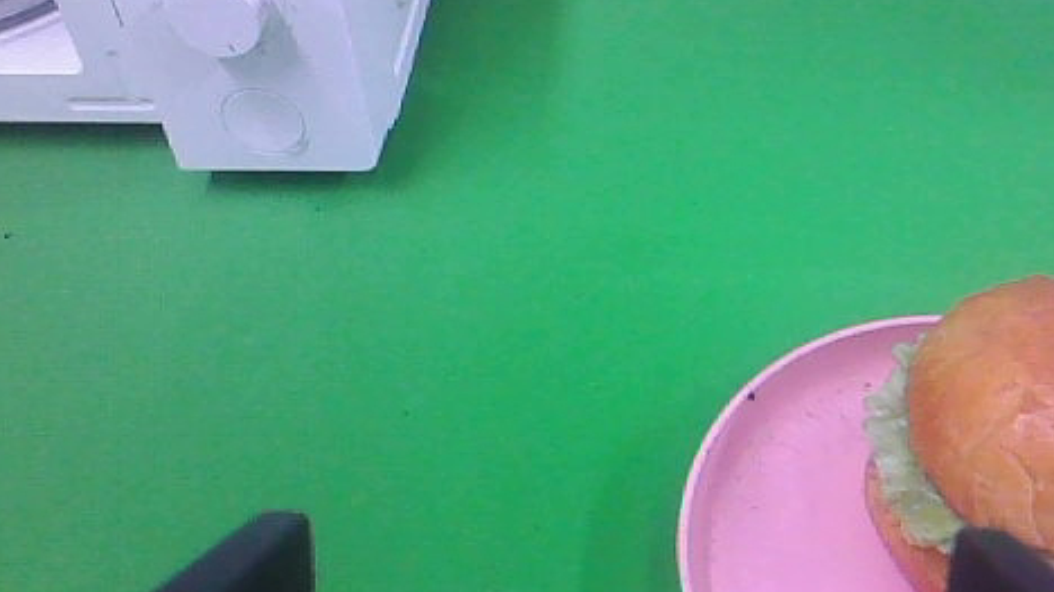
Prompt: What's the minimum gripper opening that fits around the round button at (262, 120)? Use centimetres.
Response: 3.5

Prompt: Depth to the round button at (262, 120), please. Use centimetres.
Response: 49.6

